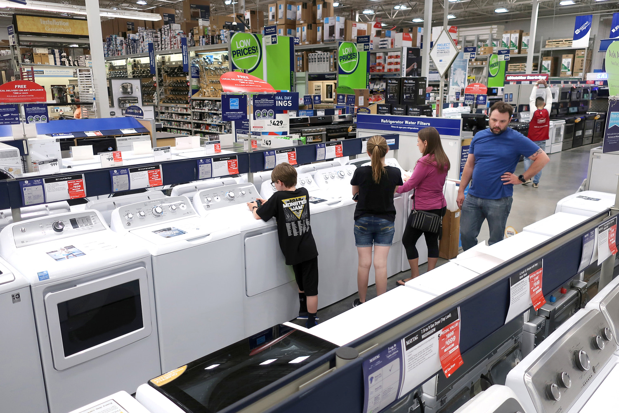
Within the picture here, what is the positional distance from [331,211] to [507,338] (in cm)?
216

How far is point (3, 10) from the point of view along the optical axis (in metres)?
17.8

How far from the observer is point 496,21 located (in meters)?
24.3

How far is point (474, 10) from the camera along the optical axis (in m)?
21.1

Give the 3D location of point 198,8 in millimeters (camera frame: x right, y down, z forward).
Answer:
(-3528, -6313, 14109)

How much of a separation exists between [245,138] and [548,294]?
5.79m

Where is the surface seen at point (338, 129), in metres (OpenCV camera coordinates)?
(0.64, -1.69, 9.74)

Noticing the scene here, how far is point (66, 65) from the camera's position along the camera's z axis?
517 inches

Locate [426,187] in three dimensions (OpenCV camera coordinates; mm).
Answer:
(987, -159, 3752)

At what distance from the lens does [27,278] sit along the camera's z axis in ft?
7.52

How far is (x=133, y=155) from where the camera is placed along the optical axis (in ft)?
18.7

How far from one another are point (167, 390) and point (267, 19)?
2489 centimetres

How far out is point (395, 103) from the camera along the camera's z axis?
7.18m

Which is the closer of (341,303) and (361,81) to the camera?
(341,303)

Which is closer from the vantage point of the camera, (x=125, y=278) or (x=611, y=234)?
(x=611, y=234)

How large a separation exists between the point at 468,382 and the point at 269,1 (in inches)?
824

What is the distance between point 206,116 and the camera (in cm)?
1184

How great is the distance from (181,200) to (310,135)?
6165mm

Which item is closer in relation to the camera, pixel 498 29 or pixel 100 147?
pixel 100 147

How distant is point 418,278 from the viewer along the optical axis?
160 centimetres

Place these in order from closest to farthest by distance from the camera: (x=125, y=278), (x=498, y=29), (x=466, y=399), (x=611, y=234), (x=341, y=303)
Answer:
1. (x=466, y=399)
2. (x=611, y=234)
3. (x=125, y=278)
4. (x=341, y=303)
5. (x=498, y=29)

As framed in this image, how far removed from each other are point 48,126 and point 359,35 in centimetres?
716

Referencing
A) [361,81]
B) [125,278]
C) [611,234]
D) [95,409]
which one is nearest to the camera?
[95,409]
